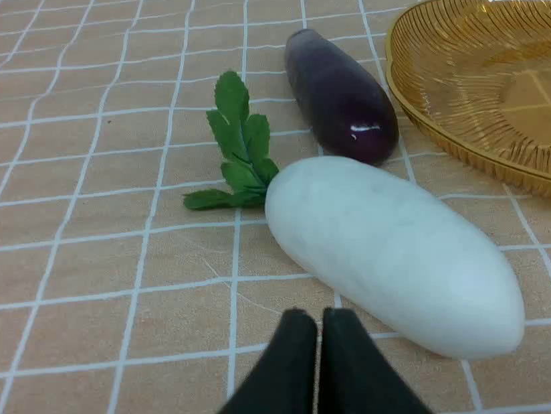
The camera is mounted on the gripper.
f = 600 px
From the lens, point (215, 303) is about 28.6 cm away.
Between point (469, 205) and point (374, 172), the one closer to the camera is point (374, 172).
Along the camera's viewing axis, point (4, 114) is 43.7 cm out.
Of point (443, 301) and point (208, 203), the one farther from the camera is point (208, 203).
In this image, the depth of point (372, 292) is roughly 24.2 cm.
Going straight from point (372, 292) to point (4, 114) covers 31.7 cm.
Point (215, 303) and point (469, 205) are 13.9 cm apart.
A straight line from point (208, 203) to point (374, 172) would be 10.5 cm long.
